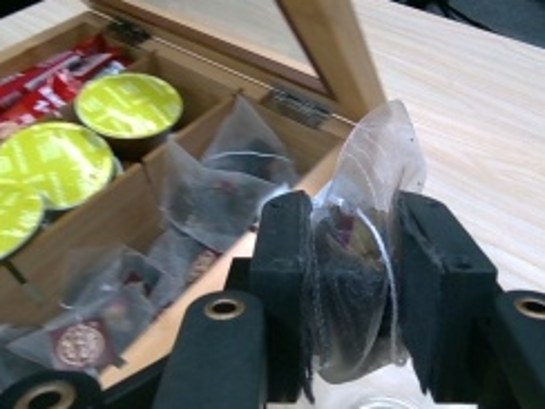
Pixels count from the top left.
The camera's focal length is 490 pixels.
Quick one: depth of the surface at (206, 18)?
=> 257 millimetres
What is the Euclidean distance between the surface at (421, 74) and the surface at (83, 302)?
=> 312 millimetres
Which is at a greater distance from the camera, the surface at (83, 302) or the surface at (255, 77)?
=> the surface at (255, 77)
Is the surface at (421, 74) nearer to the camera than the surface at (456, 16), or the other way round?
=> the surface at (421, 74)
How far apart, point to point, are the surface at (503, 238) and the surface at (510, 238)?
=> 4 millimetres
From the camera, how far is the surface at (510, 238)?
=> 278 millimetres
